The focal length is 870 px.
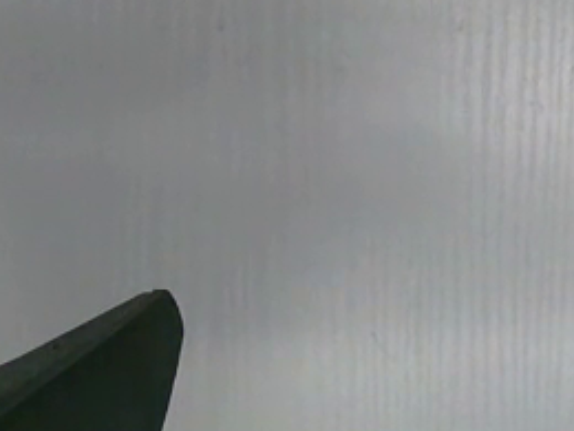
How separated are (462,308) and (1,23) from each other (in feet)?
0.511

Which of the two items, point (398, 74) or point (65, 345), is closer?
point (65, 345)

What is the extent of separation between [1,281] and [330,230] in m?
0.096

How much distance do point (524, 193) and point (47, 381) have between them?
0.182 m

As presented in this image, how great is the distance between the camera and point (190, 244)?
263 mm

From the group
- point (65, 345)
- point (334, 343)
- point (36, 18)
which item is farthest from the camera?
point (334, 343)

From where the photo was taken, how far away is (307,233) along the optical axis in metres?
0.262

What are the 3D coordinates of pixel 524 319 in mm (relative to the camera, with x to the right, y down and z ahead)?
(73, 33, 267)

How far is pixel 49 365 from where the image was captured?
11.4cm

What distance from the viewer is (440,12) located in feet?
0.809

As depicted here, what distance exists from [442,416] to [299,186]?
89 millimetres

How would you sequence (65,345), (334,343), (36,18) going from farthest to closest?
(334,343), (36,18), (65,345)

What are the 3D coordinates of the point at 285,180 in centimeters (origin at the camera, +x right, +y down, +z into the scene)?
(-0.2, -1.0, 25.8)

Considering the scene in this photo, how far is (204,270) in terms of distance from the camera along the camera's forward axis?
265 millimetres

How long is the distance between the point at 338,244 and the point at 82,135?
0.079 meters

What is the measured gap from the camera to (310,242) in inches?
10.33

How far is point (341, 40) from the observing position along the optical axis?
0.249m

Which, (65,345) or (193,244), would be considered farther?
(193,244)

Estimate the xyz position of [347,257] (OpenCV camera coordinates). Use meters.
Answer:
(0.017, 0.013, 0.263)

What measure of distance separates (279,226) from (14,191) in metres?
0.075

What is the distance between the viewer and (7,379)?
0.359 feet

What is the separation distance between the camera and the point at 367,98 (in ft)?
0.828
